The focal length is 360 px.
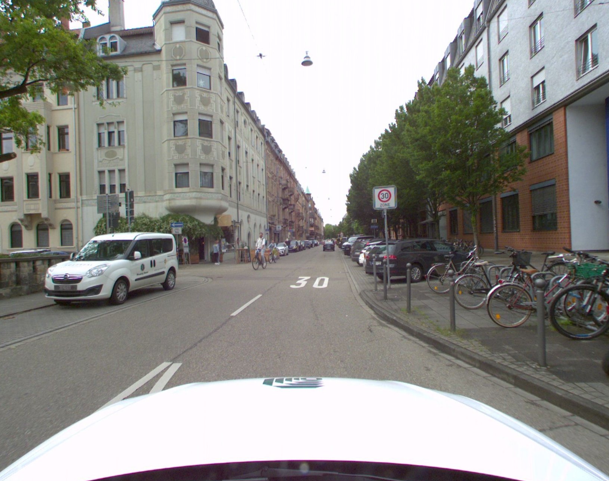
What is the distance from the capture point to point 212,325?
21.7ft

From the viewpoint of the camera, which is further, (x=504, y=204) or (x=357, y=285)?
(x=504, y=204)

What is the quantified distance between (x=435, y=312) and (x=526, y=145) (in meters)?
15.5

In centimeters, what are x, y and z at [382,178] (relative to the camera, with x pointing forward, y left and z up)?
(3319, -702, 557)

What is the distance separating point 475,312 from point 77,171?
29706 mm

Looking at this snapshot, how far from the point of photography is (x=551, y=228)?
63.0 ft

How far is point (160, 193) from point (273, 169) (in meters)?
31.7

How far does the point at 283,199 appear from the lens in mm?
64514

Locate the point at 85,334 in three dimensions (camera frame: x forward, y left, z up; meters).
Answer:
(6.13, 3.80, -1.61)

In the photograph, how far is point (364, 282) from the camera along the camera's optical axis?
13310 millimetres

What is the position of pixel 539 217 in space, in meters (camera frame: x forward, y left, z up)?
(20.72, -12.95, 1.26)

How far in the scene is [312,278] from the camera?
15.6 meters

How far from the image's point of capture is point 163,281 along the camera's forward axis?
11.2 metres

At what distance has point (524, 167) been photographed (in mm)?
18004

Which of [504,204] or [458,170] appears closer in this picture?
[458,170]

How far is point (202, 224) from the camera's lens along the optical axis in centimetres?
2636

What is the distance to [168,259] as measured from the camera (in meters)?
11.4

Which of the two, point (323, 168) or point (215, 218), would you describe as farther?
point (323, 168)

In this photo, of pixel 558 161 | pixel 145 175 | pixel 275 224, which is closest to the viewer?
pixel 558 161

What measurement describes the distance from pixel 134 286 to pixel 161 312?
2.10 m

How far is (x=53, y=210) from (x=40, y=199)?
3.70ft

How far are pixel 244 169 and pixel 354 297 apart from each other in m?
30.3

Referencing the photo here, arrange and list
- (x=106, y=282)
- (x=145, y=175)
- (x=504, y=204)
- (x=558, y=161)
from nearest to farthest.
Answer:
(x=106, y=282) < (x=558, y=161) < (x=504, y=204) < (x=145, y=175)
